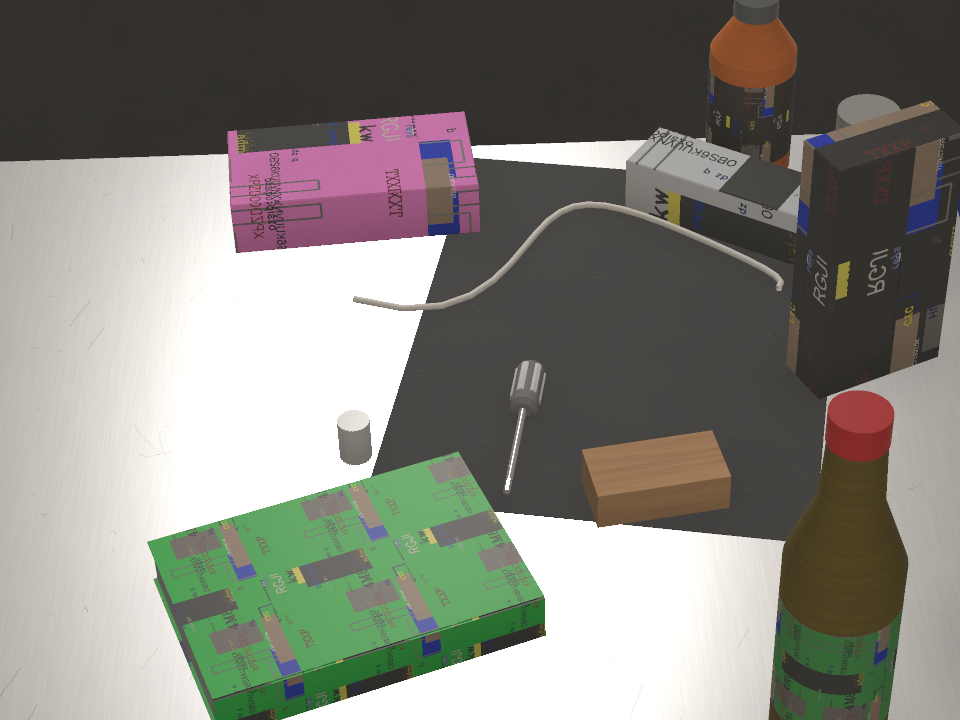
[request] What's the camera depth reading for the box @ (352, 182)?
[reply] Looks like 1.49 m.
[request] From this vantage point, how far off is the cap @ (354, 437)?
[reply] It's 1.32 m away.
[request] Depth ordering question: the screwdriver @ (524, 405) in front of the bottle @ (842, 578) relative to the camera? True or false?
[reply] false
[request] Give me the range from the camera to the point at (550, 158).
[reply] Roughly 1.58 m.
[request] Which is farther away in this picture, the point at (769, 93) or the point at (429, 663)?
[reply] I think the point at (769, 93).
